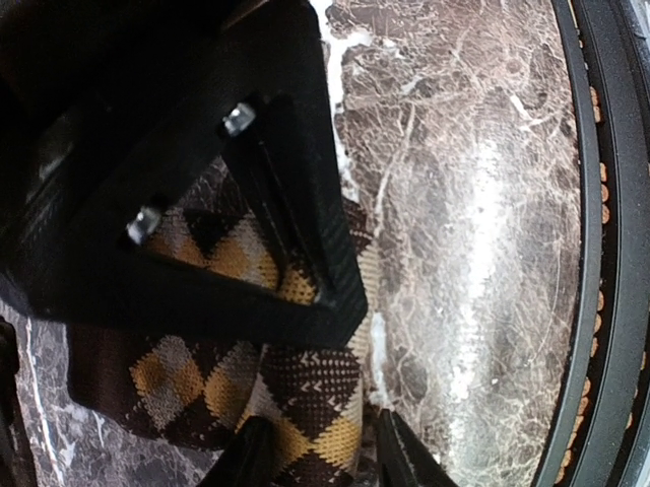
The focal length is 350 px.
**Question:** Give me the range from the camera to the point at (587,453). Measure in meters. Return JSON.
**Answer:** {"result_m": 0.088}

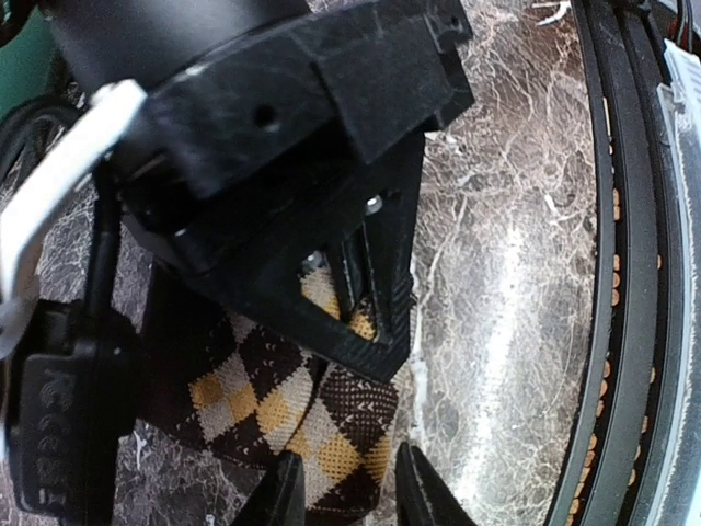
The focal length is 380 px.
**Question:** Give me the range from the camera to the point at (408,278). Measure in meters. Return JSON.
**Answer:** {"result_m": 0.112}

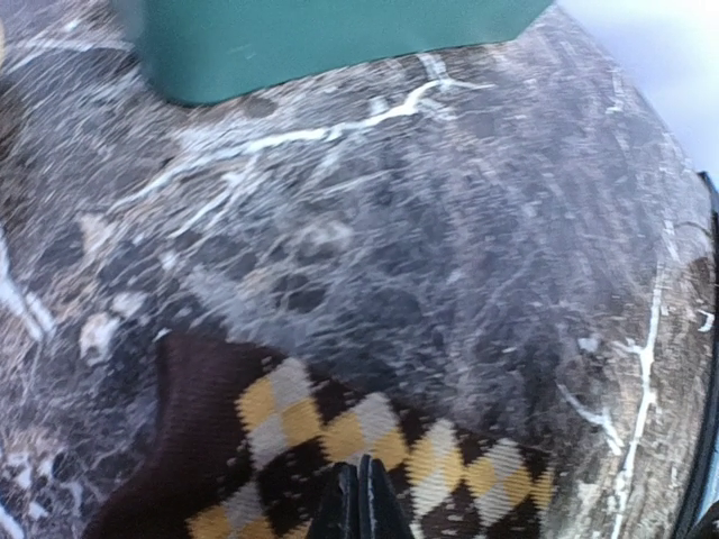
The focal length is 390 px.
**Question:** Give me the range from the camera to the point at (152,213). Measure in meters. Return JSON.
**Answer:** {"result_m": 0.122}

